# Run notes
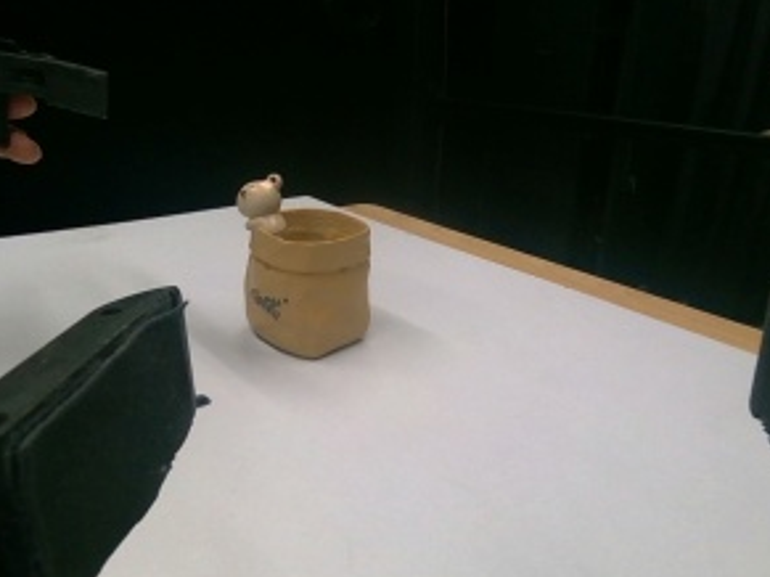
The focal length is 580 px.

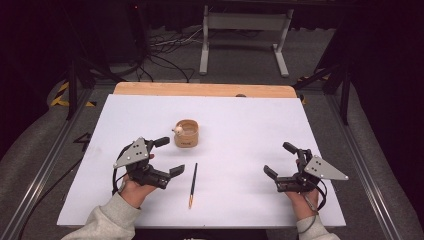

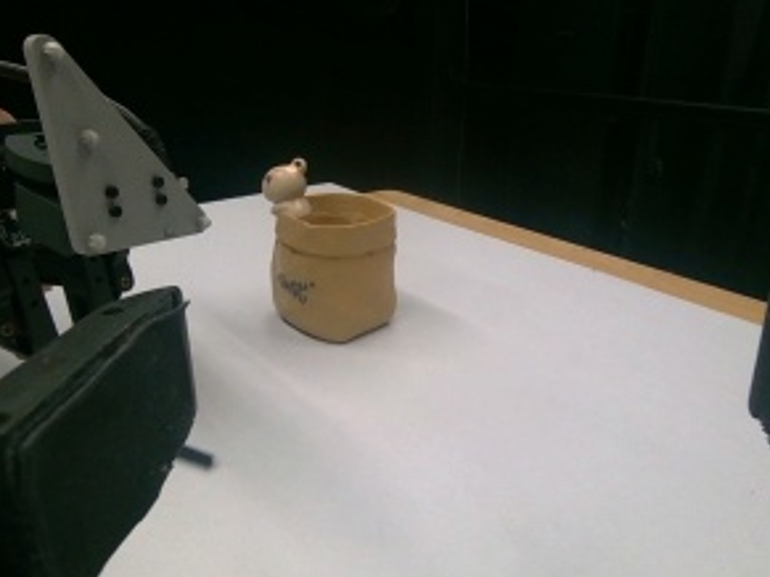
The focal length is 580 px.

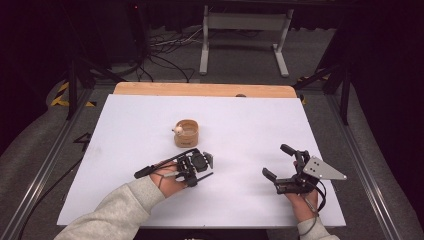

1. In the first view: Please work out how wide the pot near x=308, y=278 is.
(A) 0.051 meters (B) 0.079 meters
(B)
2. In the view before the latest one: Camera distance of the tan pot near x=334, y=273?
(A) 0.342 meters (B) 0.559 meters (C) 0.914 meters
(A)
